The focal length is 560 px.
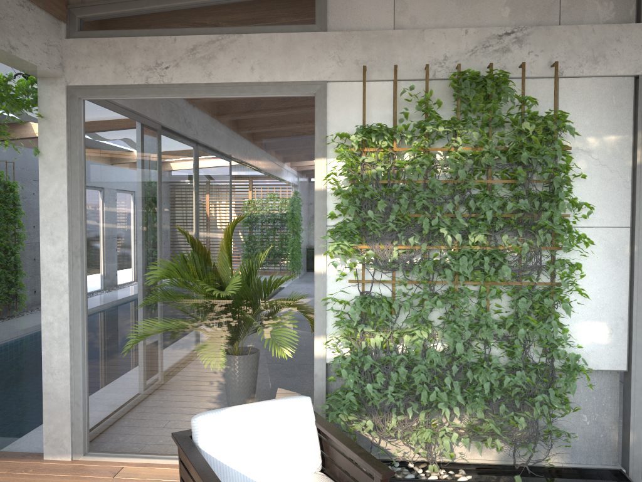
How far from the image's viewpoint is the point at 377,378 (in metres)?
3.48

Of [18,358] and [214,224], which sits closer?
[214,224]

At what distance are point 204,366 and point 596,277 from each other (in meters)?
2.71

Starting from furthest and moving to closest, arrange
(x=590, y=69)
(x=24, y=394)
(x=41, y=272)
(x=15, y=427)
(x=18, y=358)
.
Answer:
(x=18, y=358) → (x=24, y=394) → (x=15, y=427) → (x=41, y=272) → (x=590, y=69)

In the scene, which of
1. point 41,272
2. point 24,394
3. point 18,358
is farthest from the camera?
point 18,358

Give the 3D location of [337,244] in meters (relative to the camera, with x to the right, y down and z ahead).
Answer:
(0.11, 0.02, 3.61)

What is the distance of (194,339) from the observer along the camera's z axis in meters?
3.91

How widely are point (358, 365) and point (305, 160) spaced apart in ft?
4.66

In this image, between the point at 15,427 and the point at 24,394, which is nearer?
the point at 15,427

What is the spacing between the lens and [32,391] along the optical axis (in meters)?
5.83

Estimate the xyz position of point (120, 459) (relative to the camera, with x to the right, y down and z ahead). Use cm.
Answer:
(-143, 155, 396)

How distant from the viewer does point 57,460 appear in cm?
398

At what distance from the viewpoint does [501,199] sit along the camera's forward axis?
3.51 m

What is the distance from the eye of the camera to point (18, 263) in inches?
385

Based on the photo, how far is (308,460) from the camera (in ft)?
9.55

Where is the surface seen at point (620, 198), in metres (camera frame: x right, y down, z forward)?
(1.94, -0.27, 3.60)

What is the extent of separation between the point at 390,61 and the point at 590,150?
4.68 feet

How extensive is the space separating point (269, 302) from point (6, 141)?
6.59 feet

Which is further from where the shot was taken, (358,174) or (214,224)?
(214,224)

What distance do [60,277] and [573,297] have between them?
3.51 m

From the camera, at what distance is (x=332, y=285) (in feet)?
12.4

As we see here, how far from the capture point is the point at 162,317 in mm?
3932

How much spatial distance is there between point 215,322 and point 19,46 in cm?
214
